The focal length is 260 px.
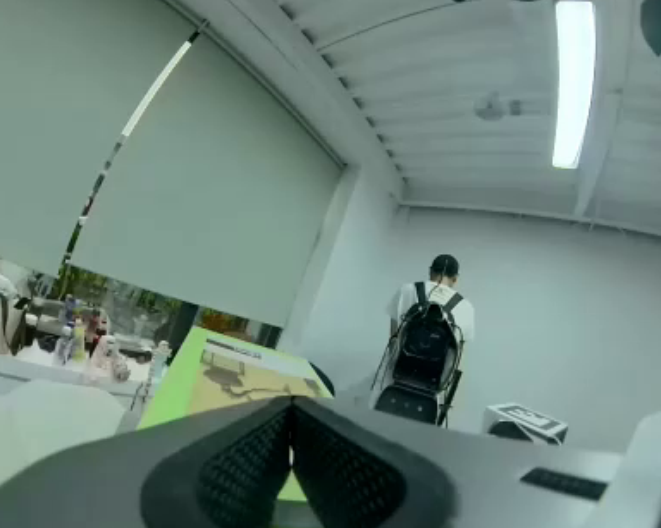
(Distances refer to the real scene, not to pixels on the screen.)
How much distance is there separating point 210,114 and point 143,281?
3.773 ft

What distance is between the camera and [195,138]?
55.26 inches

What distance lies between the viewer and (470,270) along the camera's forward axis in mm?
2737

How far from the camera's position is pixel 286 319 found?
7.532ft

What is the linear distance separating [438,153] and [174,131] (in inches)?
93.87

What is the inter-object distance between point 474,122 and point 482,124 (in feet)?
0.24

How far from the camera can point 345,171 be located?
104.90 inches

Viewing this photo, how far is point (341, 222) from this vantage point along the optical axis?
8.055ft

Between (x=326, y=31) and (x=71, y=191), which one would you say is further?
(x=326, y=31)

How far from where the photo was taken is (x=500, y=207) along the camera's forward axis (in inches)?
104.07

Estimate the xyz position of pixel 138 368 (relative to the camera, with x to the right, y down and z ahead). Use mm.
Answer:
(-1130, 634, 1229)

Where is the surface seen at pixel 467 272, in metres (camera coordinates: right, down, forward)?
(1.502, 0.087, 2.749)

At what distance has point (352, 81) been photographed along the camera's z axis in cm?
197.8

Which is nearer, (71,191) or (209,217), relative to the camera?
(71,191)

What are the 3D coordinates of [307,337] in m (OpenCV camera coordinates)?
(-0.200, 0.666, 2.270)

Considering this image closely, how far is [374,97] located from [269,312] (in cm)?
208.9

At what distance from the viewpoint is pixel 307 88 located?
72.38 inches

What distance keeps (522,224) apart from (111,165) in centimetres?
365.7

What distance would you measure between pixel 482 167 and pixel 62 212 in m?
3.35

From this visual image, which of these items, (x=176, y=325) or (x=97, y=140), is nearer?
(x=97, y=140)

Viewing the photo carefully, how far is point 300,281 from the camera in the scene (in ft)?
7.83

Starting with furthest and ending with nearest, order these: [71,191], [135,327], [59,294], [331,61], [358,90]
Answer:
[358,90] → [331,61] → [135,327] → [59,294] → [71,191]

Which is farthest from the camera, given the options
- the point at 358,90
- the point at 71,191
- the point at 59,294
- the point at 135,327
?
the point at 358,90
